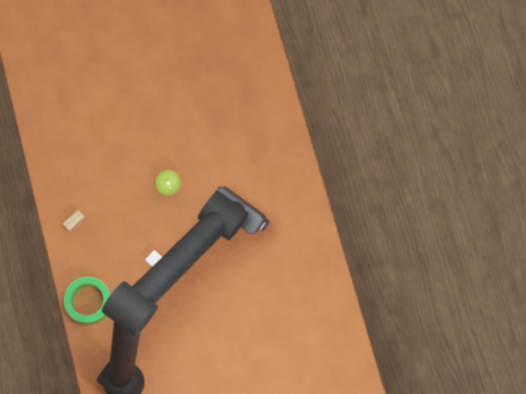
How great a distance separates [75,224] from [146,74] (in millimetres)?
418

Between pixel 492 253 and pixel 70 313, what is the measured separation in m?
1.430

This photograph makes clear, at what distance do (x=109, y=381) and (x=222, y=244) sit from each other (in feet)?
1.436

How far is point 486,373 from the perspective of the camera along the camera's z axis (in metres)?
3.506

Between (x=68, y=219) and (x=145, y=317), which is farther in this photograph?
(x=68, y=219)

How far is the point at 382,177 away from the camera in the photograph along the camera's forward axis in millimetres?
3641

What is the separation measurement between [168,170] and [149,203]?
9.7 centimetres

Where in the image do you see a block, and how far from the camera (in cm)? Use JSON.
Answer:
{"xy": [74, 221], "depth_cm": 280.8}

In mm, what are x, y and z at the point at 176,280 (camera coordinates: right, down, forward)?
(-166, 159, 2261)

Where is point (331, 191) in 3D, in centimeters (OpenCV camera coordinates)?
(21.0, -1.6, 362.8)

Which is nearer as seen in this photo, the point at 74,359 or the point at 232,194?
the point at 232,194

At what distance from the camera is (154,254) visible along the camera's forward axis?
2.787 meters

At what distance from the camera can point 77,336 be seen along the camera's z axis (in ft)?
9.090

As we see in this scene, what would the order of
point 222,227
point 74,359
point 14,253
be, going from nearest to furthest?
point 222,227, point 74,359, point 14,253

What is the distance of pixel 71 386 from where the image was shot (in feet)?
11.407

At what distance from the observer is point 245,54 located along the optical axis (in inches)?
115.78

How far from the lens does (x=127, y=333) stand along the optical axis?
2244 mm

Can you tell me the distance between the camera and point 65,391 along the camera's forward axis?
11.393 feet
